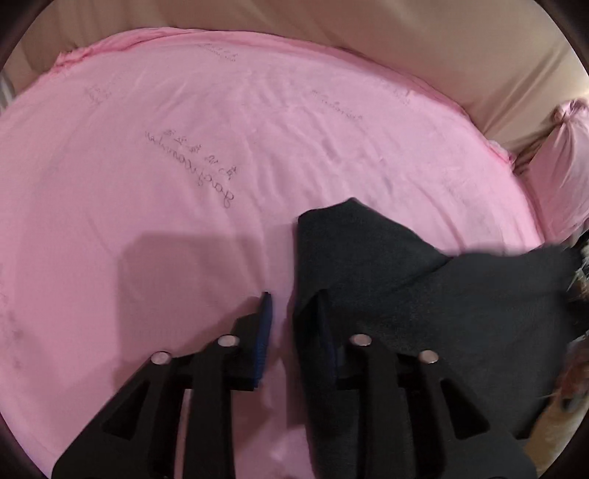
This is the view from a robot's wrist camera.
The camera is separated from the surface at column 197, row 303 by thirteen centimetres.
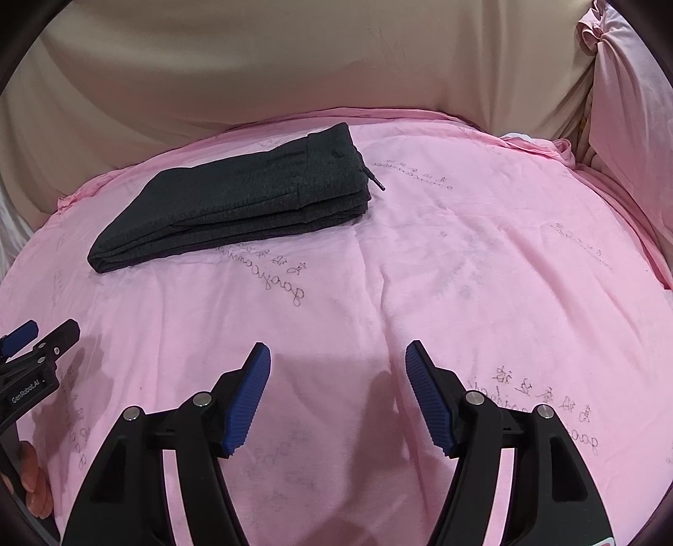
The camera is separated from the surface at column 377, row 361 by thirteen centimetres.
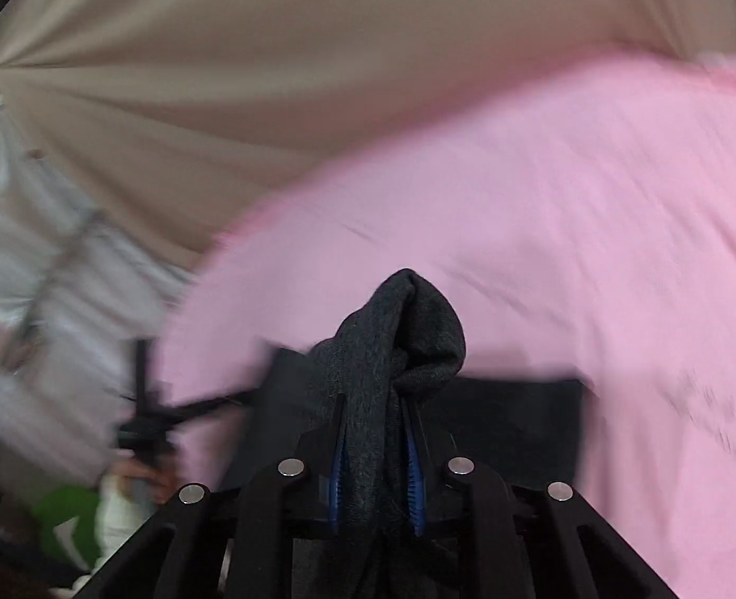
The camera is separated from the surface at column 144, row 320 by eighty-one centimetres.
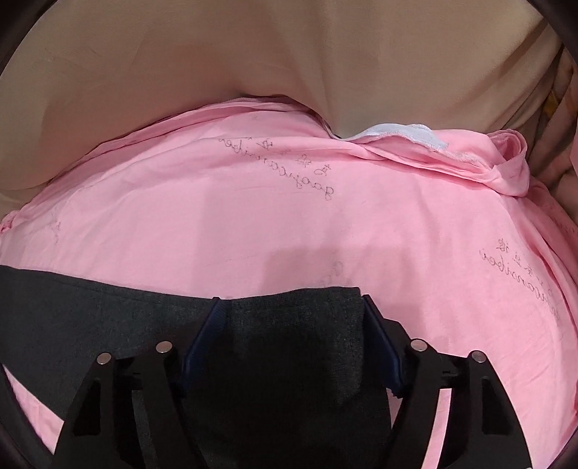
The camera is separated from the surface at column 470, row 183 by fourteen centimetres.
